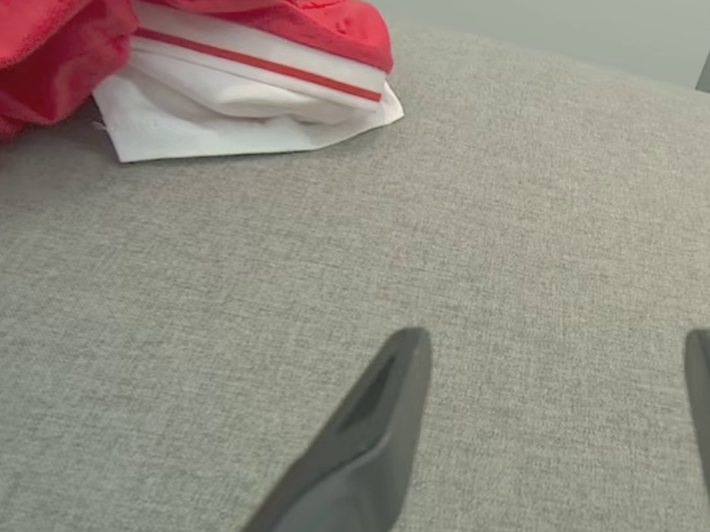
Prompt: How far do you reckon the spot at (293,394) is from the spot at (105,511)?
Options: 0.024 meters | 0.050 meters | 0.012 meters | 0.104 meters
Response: 0.050 meters

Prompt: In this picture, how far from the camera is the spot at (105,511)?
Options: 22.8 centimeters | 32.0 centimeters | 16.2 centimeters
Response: 16.2 centimeters

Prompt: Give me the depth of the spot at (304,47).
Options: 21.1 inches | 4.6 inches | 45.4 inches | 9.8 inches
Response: 9.8 inches

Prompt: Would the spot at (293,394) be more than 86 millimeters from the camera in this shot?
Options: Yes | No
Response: Yes

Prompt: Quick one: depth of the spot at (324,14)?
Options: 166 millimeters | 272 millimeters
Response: 272 millimeters

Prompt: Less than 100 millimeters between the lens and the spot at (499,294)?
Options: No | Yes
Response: No

